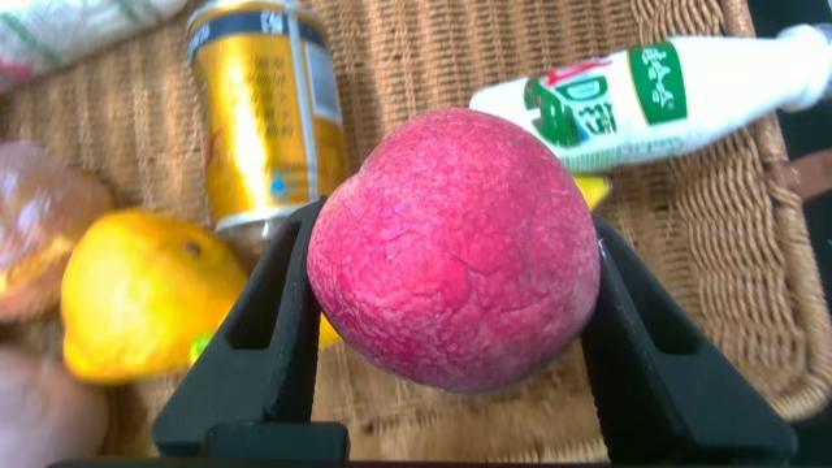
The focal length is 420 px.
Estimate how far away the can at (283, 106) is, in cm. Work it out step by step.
Real size ≈ 5.6 cm
Edges: (204, 117), (338, 99)
Size in pixels = √((338 − 204)² + (117 − 99)²) = 135 px
Distance from the camera = focal length × real size / size in pixels = 420 × 5.6 / 135 = 17.4 cm
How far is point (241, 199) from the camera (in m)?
0.168
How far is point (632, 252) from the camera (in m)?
0.104
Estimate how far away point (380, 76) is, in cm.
24.4
